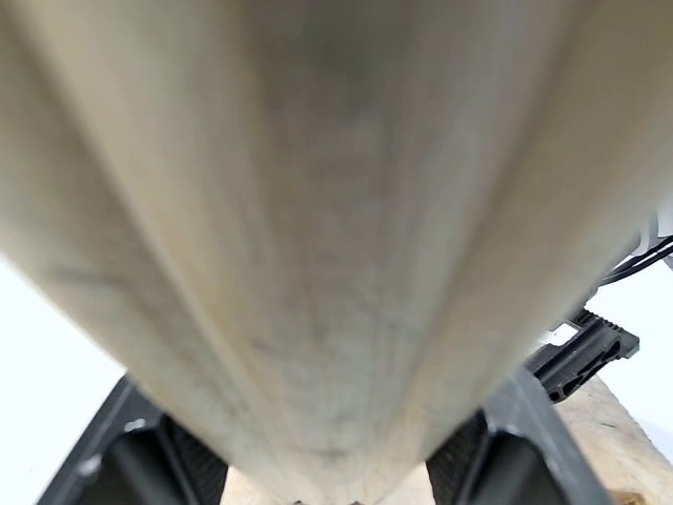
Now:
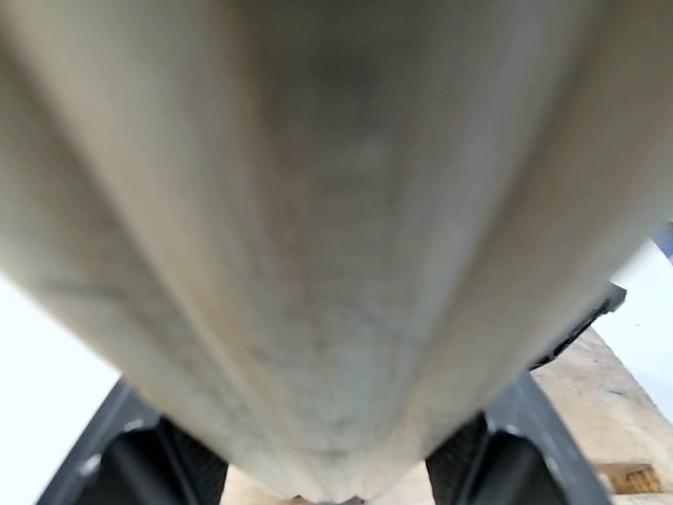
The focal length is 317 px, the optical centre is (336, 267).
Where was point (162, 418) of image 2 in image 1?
on the gripper
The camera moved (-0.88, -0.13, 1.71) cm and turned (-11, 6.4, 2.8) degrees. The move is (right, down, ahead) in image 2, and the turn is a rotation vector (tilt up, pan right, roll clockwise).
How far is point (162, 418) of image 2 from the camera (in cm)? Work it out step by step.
In image 1: it moves with the camera, so can't triangulate
Depth: about 5.2 cm
